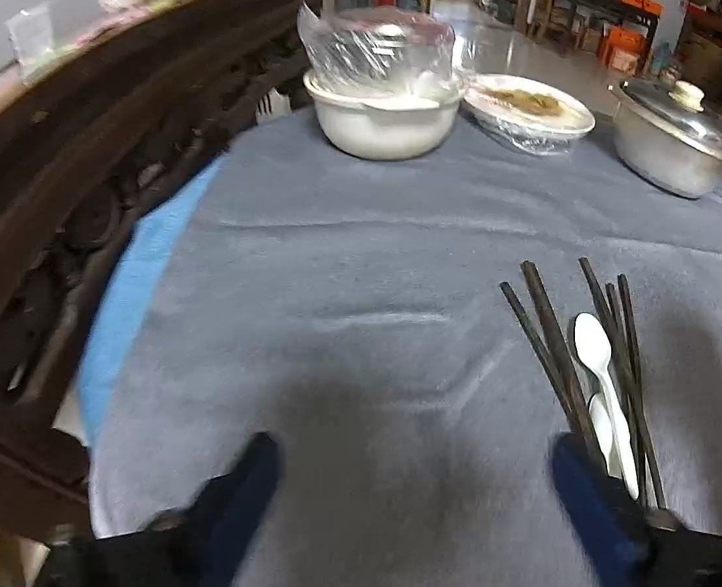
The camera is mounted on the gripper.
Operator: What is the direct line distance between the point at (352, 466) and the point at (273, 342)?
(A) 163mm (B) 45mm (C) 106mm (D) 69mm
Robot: C
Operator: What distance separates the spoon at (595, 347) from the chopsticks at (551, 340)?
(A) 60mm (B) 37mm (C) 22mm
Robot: B
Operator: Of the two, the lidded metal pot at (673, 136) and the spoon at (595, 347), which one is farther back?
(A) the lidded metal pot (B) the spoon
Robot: A
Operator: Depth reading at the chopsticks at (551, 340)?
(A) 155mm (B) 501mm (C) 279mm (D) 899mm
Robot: C
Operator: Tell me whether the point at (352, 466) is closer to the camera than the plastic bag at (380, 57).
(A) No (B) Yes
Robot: B
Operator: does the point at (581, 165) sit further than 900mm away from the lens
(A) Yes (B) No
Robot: B
